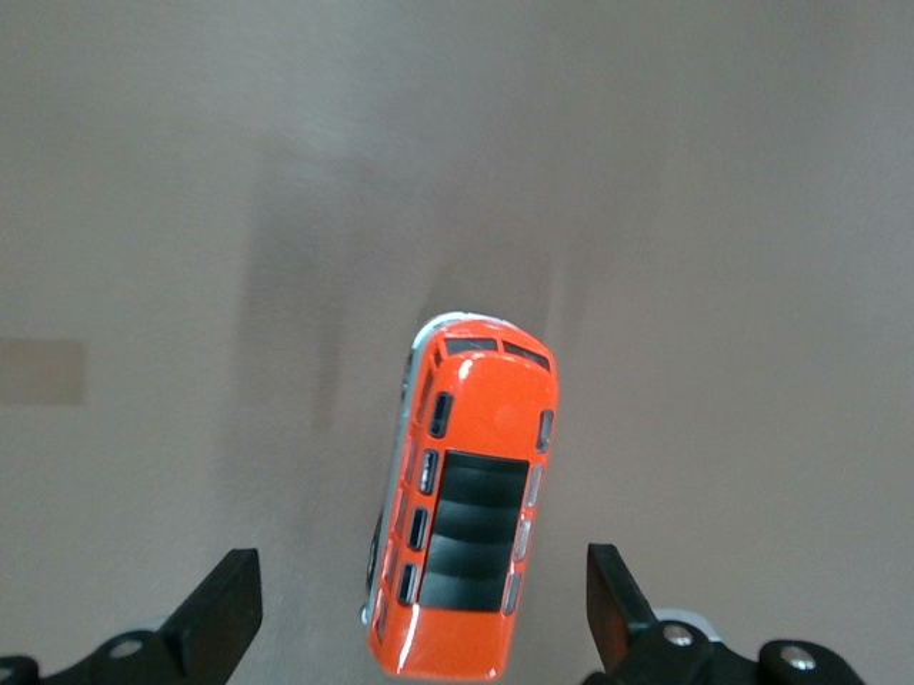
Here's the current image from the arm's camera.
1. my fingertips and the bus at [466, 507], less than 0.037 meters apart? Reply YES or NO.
YES
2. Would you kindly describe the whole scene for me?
An orange toy vehicle with a dark panel on its roof rests on a plain greyish-beige surface, seen from above. Two black gripper fingers reach in from the bottom corners, one on each side of the toy. There is also a small tan rectangular patch at the left edge, and the surface shows soft shadows and reflections.
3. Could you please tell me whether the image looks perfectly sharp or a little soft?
A little soft and slightly grainy.
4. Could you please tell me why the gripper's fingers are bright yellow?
They're actually black, not yellow.
